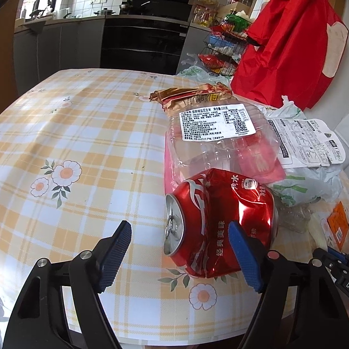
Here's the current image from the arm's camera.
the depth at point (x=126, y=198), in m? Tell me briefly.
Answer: About 0.163 m from the camera.
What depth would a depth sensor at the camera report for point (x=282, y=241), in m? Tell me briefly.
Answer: Around 0.167 m.
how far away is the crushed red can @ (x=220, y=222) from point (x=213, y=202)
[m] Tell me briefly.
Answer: About 0.018 m.
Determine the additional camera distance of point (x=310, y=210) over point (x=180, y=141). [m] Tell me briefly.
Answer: Around 0.052 m deeper.
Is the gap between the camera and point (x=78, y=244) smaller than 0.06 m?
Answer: no
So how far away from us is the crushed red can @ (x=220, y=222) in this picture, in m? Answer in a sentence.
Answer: It's about 0.127 m away.
